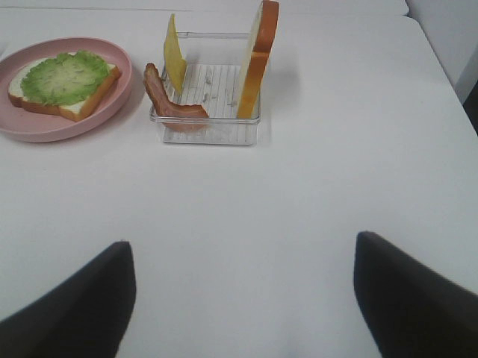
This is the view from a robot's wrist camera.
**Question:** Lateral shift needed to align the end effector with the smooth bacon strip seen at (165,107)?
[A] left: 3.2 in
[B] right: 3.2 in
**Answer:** [A]

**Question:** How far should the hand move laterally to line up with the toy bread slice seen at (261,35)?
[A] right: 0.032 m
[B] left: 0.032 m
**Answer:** [A]

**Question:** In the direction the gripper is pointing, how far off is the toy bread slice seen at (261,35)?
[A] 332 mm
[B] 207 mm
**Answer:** [A]

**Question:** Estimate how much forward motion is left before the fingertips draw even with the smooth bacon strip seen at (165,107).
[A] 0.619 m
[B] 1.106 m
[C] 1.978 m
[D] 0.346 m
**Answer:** [D]

